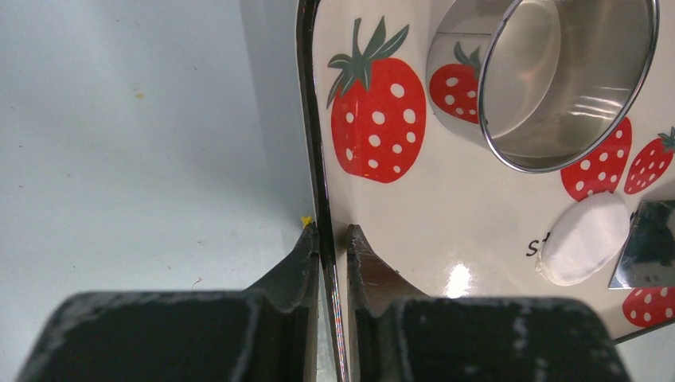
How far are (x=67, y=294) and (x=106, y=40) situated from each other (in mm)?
97

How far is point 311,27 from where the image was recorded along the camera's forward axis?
0.385ft

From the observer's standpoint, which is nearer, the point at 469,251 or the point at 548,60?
the point at 548,60

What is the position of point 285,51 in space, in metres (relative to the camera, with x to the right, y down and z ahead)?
(-0.019, -0.049, 0.118)

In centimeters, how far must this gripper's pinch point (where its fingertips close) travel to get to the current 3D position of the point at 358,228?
1.3

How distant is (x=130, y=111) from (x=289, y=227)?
0.073 meters

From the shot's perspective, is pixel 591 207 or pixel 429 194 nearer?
pixel 429 194

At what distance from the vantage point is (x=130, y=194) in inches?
4.86

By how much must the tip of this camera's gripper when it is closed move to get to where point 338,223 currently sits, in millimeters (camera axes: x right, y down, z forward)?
(1, -5, 4)

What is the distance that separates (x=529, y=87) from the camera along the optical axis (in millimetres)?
148

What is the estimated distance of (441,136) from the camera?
0.150m

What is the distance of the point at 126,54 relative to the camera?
105mm

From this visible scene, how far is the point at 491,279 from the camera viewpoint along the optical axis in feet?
0.661

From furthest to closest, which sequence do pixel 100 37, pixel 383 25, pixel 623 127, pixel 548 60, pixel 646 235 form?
pixel 646 235, pixel 623 127, pixel 548 60, pixel 383 25, pixel 100 37

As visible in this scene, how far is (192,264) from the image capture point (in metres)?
0.143

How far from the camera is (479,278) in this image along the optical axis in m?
0.198

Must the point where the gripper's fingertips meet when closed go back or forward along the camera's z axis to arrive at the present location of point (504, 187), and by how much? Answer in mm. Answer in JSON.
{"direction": "forward", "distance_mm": 24}

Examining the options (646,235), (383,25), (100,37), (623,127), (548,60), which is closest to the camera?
(100,37)

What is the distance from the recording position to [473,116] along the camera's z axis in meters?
0.127

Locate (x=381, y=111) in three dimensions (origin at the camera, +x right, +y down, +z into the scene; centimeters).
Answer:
(1.7, -3.2, 13.7)

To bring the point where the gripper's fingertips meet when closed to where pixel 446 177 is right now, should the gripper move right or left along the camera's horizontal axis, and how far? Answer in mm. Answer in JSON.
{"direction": "right", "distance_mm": 51}

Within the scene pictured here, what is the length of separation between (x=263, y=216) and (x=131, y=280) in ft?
0.192

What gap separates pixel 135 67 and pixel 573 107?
0.171m

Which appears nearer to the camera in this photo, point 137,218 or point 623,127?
point 137,218

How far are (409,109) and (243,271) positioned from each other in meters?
0.100

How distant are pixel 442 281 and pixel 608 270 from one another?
13.4 cm

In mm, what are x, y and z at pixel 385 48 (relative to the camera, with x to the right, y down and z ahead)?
(17, -53, 126)
